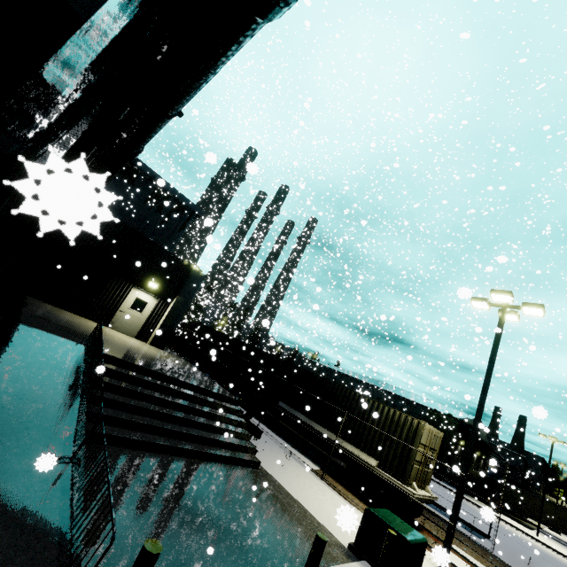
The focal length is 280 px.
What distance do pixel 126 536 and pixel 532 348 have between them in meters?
10.9

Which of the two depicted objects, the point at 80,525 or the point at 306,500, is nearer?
the point at 80,525

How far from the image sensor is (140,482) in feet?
20.2

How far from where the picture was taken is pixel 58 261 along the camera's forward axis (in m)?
13.3

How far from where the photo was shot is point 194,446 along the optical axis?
8812 mm

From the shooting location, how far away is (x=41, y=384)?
240 inches

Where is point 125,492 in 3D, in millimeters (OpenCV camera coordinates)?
(-3142, 4145, 5633)

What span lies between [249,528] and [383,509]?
4506 millimetres

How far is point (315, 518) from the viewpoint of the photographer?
8633 millimetres

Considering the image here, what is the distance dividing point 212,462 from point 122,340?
724 cm

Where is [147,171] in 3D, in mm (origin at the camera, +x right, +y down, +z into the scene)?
(-13941, -11489, 29062)

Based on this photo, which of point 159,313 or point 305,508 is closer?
point 305,508

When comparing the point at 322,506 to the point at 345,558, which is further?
the point at 322,506

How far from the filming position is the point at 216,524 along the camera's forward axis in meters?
6.04

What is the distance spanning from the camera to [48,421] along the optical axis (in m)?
5.38

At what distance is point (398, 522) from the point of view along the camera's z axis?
8.10 metres

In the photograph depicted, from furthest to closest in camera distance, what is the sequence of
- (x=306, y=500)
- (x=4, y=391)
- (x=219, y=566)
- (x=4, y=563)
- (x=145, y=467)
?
1. (x=306, y=500)
2. (x=145, y=467)
3. (x=4, y=391)
4. (x=219, y=566)
5. (x=4, y=563)

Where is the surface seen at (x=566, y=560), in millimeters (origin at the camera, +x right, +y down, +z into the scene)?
(24945, 24399, 24984)

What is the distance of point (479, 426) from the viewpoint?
21.0ft

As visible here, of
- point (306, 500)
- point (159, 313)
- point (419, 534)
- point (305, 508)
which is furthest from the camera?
point (159, 313)

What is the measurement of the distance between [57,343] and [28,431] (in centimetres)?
357

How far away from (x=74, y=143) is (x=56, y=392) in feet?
27.6

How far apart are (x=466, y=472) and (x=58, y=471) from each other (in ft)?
39.6
